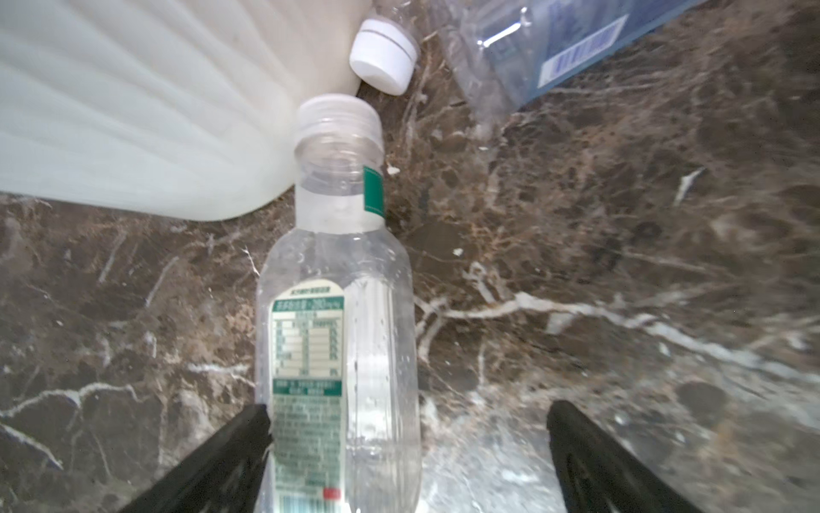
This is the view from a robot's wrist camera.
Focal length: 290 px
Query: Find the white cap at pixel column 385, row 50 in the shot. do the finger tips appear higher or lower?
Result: lower
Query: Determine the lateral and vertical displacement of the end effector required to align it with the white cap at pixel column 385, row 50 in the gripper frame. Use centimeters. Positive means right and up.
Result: [-0.9, 10.7]
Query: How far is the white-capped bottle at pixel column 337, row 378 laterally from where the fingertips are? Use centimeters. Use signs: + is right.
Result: -2.2
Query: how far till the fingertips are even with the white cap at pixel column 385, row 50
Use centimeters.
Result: 10.2
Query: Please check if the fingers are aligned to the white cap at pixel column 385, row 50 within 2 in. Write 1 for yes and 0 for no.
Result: 0
